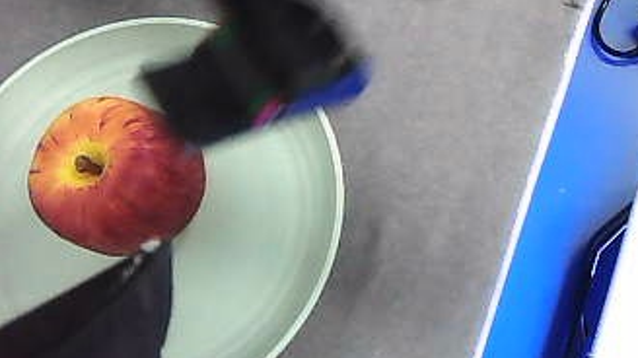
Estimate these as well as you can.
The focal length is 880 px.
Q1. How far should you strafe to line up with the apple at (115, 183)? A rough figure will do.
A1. 0.14 m left, roughly.

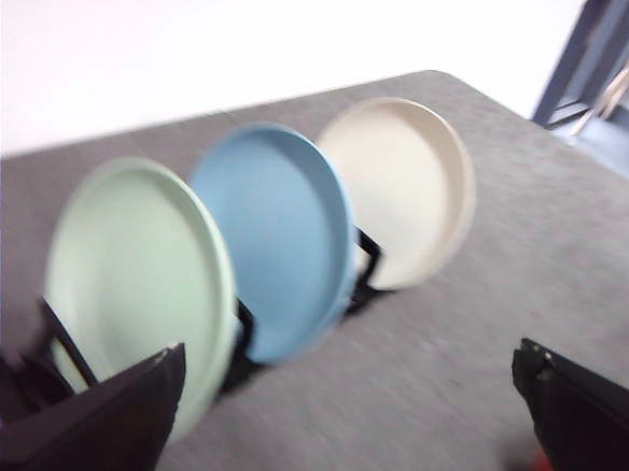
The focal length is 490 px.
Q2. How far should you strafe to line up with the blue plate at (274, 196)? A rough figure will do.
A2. 0.07 m left, roughly.

